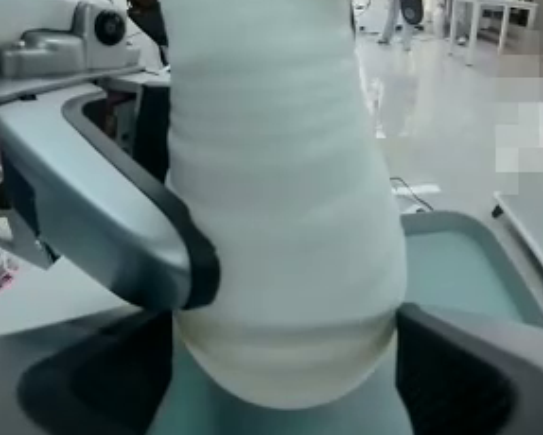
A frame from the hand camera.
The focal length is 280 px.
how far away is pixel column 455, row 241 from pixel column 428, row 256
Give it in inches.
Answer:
~1.2 in.
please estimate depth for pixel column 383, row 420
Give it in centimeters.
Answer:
~13.9 cm.
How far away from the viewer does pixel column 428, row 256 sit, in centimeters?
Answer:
~21.3 cm.
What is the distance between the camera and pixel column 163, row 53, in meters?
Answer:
~2.030 m.
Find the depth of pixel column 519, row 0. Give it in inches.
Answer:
~69.6 in.
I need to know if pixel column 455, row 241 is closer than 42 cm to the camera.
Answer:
Yes.
